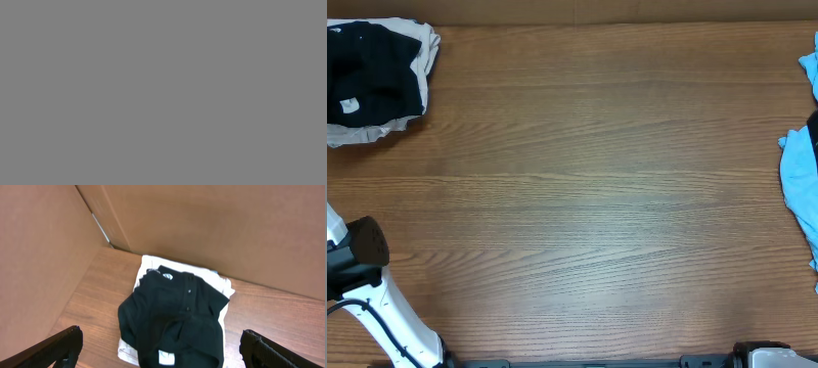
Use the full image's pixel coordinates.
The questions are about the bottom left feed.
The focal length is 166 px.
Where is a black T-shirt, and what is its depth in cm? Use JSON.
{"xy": [178, 322], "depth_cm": 33.5}
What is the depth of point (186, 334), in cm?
32.9
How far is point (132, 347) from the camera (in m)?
0.37
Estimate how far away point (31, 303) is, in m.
0.42
